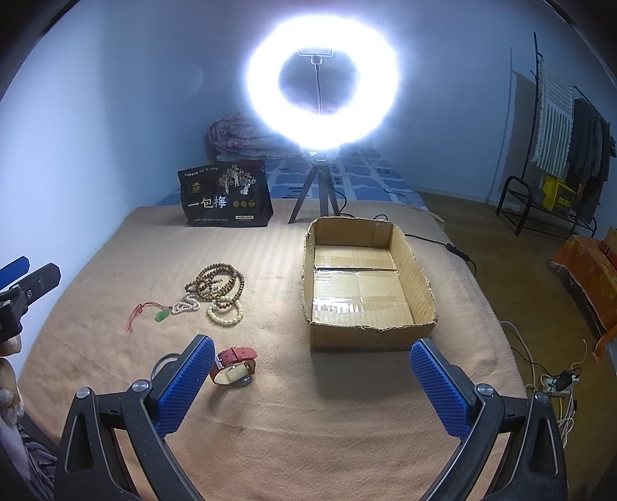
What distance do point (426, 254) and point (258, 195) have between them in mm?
407

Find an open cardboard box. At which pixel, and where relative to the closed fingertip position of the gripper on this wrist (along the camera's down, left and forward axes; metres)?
(420, 277), offset (-0.021, -0.168, 0.207)

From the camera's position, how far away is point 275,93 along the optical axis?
0.376 m

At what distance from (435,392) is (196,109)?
1366mm

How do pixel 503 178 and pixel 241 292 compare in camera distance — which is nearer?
pixel 241 292

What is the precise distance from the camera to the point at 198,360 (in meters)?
0.088

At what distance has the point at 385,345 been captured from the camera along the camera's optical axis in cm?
28.7

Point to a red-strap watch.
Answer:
(233,368)

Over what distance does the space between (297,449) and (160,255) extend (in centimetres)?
48.7

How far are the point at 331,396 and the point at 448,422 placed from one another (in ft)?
0.706

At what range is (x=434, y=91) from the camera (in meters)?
1.201

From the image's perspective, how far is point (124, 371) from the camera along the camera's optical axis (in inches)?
9.90

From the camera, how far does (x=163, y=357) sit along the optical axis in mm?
282

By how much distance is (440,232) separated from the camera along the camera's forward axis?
1.861ft

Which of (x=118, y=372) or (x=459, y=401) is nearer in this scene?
(x=459, y=401)

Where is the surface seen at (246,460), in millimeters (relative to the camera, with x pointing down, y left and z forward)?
(210, 70, 188)

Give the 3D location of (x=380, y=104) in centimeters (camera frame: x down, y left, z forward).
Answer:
(-30.4, -13.1, 35.1)

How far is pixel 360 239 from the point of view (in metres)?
0.480

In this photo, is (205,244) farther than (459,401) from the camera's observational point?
Yes

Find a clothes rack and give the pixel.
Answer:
(535, 96)
